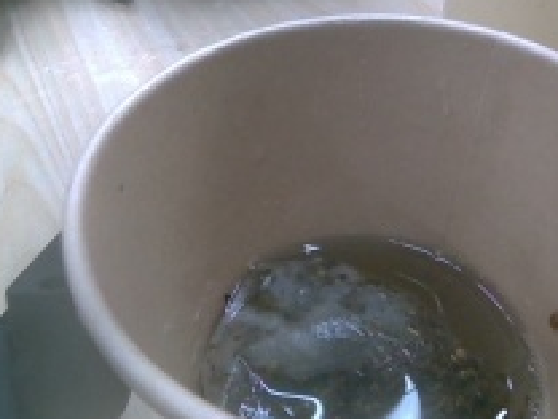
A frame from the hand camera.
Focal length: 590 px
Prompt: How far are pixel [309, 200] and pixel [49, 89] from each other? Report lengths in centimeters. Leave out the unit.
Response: 17.2

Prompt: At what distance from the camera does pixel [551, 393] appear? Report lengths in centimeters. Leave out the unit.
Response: 9.2

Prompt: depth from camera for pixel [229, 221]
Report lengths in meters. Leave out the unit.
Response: 0.107

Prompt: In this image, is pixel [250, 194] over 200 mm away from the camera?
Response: No.

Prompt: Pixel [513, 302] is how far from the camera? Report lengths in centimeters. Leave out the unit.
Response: 10.5

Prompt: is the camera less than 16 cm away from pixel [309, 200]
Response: Yes.

